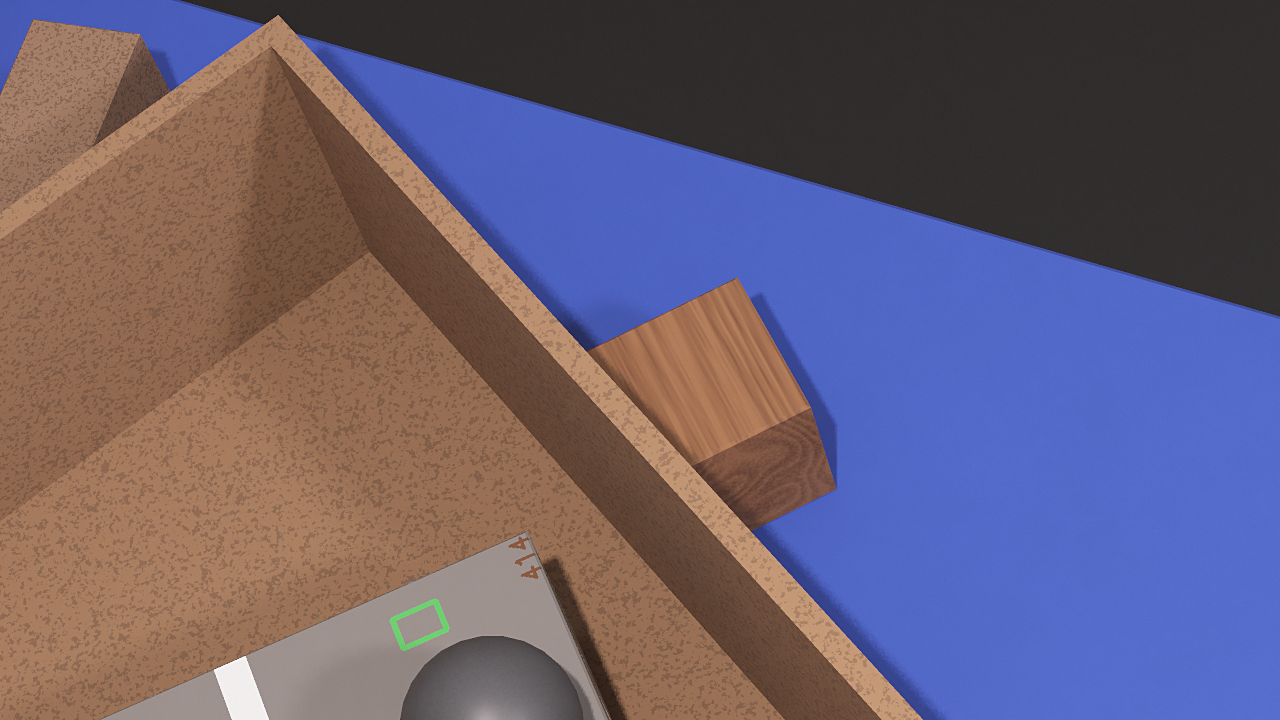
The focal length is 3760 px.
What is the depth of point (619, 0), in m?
2.08
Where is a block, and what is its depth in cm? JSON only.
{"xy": [724, 402], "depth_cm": 111.4}
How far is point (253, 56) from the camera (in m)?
1.13
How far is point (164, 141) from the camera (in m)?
1.13
